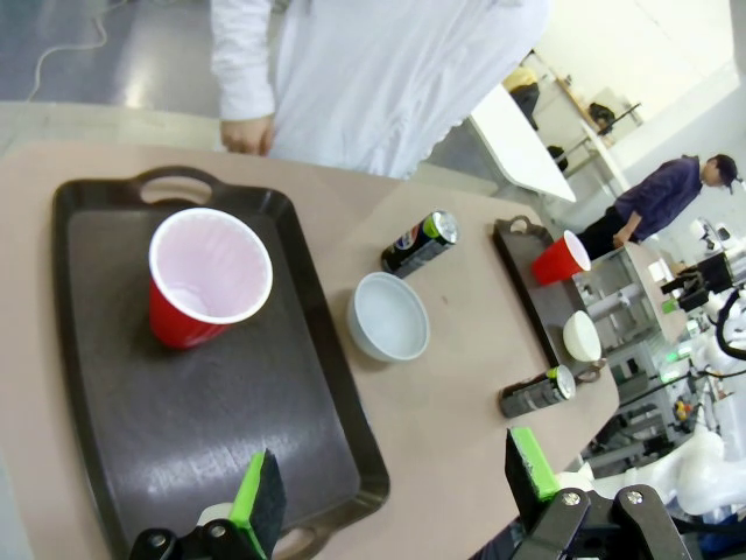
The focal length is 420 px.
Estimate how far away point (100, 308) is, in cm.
33.1
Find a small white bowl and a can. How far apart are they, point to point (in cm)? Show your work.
Small white bowl: pixel (387, 315), depth ≈ 54.8 cm
Can: pixel (436, 233), depth ≈ 52.7 cm
Offset in the image plane ≈ 12.1 cm
Depth offset = 54.8 - 52.7 = 2.1 cm
Distance = √(offset in the image plane² + depth offset²) = √(12.1² + 2.1²) = 12.3 cm
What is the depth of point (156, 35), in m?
1.727
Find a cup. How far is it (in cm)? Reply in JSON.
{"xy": [211, 265], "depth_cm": 36.9}
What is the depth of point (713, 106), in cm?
240.3
